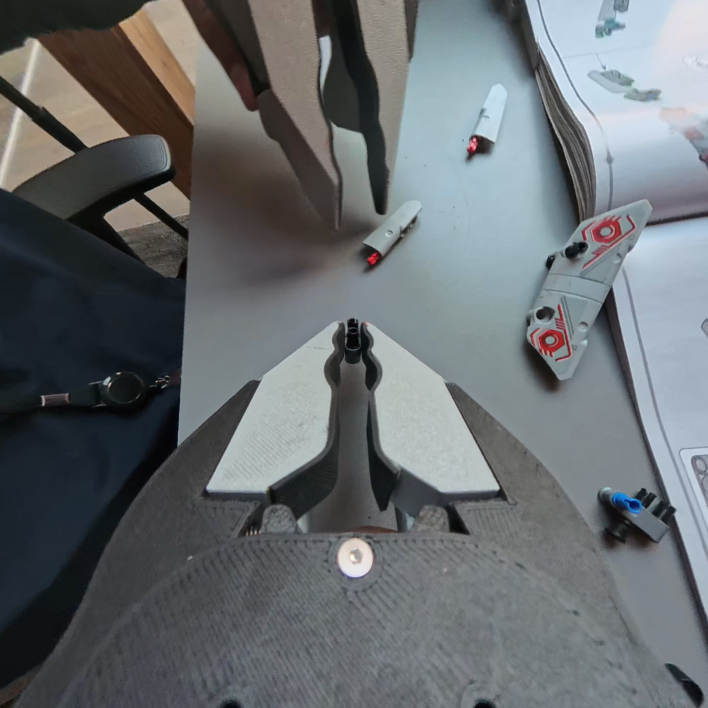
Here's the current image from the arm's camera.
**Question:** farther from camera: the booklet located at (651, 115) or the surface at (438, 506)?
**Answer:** The booklet located at (651, 115)

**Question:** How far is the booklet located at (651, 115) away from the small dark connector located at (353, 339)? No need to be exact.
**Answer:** About 18 centimeters

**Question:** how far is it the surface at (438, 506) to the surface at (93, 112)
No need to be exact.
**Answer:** About 225 centimeters

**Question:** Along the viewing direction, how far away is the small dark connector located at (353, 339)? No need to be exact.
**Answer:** About 14 centimeters

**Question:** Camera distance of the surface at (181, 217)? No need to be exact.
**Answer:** About 120 centimeters

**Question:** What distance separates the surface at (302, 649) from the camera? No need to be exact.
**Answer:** About 4 centimeters

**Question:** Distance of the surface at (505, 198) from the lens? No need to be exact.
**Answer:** About 17 centimeters

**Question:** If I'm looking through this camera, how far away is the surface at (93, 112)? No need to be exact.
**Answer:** About 145 centimeters

